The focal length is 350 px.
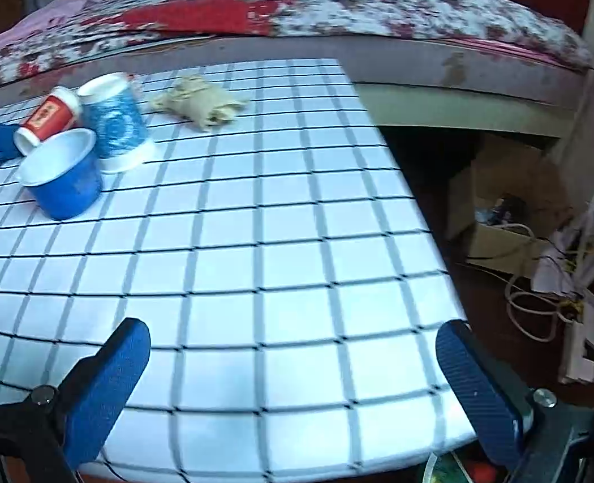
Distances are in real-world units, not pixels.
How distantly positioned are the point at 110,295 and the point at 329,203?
0.571 ft

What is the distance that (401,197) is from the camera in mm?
268

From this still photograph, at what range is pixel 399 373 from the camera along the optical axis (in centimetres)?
17.3

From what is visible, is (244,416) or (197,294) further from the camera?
(197,294)

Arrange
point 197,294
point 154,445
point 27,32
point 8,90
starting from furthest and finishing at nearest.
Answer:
point 27,32 → point 8,90 → point 197,294 → point 154,445

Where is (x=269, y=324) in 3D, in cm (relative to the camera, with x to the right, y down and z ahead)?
(-1.6, 4.8, 19.7)

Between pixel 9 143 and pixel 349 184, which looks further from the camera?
pixel 9 143

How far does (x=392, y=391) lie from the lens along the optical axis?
0.546 feet

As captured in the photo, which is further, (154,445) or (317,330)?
(317,330)

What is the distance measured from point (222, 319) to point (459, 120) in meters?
0.71

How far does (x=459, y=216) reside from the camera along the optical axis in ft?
2.59

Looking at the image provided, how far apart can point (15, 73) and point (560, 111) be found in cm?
128.0

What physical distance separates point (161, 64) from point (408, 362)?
598 mm

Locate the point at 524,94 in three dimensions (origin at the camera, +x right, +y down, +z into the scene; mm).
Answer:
(528, -327, 622)

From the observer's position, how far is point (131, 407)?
0.16 m

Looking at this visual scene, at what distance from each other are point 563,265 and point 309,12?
826 mm

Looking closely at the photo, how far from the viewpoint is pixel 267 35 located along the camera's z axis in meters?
0.52

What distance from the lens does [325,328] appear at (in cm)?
19.4

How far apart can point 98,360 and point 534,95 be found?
899mm

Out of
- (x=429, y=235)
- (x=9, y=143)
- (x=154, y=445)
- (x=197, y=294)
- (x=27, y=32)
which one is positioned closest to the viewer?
(x=154, y=445)

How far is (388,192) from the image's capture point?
27.2 cm

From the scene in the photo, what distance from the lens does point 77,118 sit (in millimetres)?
341

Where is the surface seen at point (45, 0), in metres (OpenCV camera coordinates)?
(-1.490, -1.397, 1.264)
